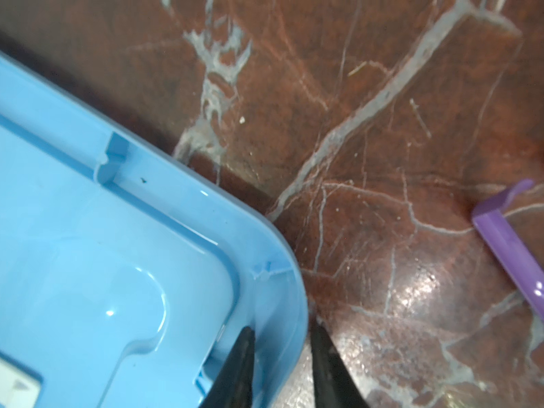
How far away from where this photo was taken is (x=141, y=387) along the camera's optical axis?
3.96 inches

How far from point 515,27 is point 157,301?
158mm

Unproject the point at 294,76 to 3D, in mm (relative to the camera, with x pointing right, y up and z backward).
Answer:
(8, 43, -83)

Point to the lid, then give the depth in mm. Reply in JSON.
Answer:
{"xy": [85, 247], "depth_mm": 95}

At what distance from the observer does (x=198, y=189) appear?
8.8 cm

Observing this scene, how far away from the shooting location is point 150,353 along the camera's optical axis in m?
0.098

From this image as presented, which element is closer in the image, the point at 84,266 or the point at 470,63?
the point at 470,63

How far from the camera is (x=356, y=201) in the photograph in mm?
87

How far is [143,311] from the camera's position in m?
0.096

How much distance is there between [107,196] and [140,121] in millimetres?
30

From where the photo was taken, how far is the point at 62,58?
9.1 centimetres

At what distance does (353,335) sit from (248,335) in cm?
4.4

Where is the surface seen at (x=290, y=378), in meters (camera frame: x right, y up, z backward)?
(0.008, -0.072, -0.101)

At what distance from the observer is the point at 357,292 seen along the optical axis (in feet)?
0.302

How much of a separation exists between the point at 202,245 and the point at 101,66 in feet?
0.243

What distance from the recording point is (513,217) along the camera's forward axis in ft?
0.266
